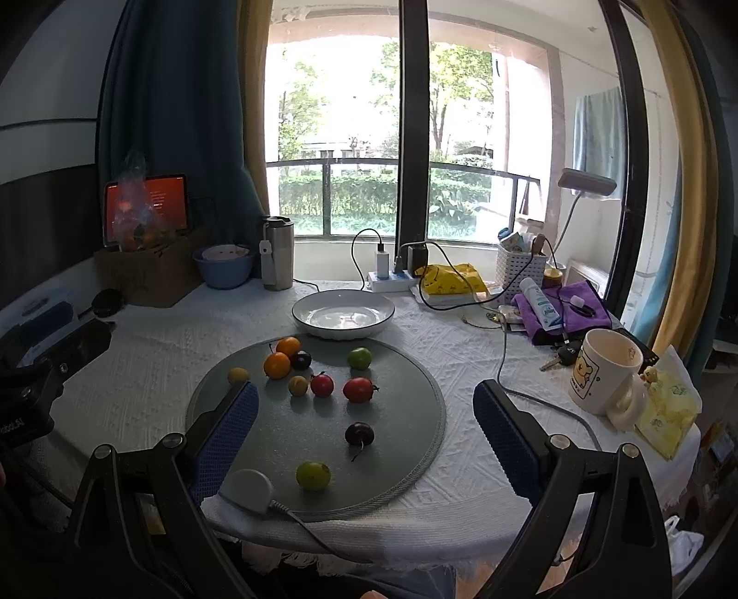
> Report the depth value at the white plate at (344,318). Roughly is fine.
20 in
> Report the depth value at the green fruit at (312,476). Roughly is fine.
8 in
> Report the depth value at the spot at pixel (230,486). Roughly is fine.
8 in
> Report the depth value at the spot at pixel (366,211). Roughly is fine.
82 in
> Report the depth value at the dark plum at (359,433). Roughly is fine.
10 in
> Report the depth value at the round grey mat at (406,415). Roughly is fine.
12 in
